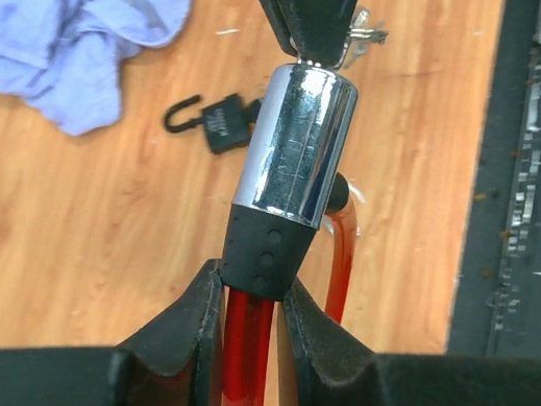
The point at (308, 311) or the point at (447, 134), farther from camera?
point at (447, 134)
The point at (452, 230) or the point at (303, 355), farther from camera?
point at (452, 230)
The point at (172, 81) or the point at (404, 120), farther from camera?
point at (172, 81)
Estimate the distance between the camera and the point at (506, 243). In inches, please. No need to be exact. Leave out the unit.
16
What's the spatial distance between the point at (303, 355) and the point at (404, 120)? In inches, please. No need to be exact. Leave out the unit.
17
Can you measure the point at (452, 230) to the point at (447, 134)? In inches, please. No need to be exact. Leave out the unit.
4
